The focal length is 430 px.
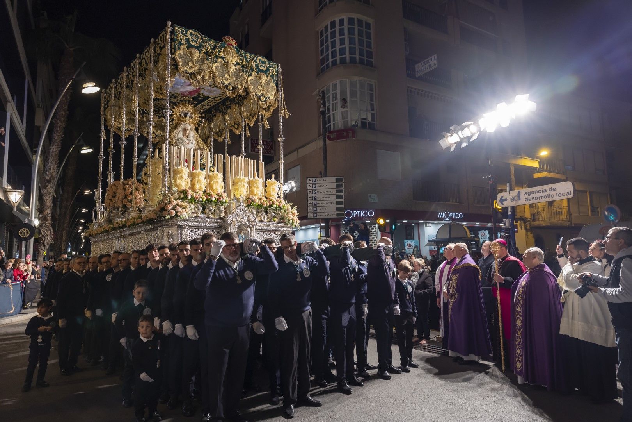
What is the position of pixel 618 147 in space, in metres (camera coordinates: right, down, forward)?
(23.48, -4.89, 33.38)

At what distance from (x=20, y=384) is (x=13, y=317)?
31.0ft

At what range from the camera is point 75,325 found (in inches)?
301

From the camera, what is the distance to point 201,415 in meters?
5.22

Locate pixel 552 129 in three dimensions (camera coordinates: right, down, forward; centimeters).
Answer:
(1605, -553, 2922)

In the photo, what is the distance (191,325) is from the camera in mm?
5238

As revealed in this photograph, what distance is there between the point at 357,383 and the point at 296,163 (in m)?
17.5

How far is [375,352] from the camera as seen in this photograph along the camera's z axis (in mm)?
8406

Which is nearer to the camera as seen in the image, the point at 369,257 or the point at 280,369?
the point at 280,369

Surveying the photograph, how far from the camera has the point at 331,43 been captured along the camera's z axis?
21.2 meters

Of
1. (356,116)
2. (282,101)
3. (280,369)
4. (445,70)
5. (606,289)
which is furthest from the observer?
(445,70)

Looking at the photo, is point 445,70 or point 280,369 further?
point 445,70

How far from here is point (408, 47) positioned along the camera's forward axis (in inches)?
947

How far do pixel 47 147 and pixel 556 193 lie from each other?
1182 inches

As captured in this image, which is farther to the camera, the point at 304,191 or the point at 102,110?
the point at 304,191

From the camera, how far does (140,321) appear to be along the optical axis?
5.27 metres

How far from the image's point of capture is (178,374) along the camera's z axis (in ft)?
18.8

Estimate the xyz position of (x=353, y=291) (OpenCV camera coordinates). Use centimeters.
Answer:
(56, 121, 645)

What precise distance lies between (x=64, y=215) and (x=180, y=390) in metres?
22.1

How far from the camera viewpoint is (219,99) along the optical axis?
44.1 ft

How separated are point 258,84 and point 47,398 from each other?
8.68m

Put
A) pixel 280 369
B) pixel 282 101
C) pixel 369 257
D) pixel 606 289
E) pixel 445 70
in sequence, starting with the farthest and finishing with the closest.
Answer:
pixel 445 70 > pixel 282 101 > pixel 369 257 > pixel 280 369 > pixel 606 289

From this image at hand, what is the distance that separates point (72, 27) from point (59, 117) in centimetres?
416
